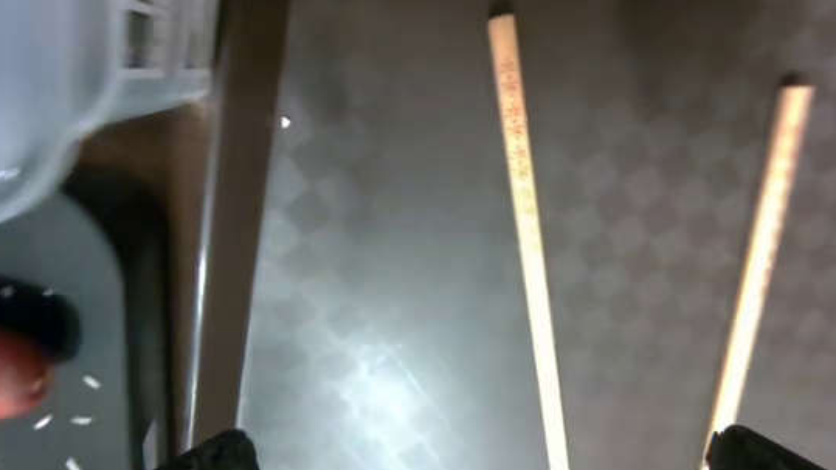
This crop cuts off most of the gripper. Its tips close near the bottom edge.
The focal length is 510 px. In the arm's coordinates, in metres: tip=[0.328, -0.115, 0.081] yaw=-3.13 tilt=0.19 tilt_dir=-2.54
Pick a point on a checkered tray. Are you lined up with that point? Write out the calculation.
Checkered tray: at (368, 276)
Where the gripper would land: (439, 287)
Error right in the image ≈ -0.024 m
Error up in the image ≈ 0.005 m
Image right, in the arm's axes = (cos(yaw), sin(yaw)) = (cos(-3.13), sin(-3.13)) = (-1.000, -0.012)
Image up, in the arm's axes = (-sin(yaw), cos(yaw)) = (0.012, -1.000)
Move = error right × image right + error up × image up = -0.024 × (-1.000, -0.012) + 0.005 × (0.012, -1.000) = (0.024, -0.005) m
Target = tip + move = (0.328, -0.115) + (0.024, -0.005) = (0.352, -0.120) m
Length of the move = √(0.024² + (-0.005)²) = 0.025 m
Lined up (within 0.02 m)? 0.025 ≥ 0.02, so no
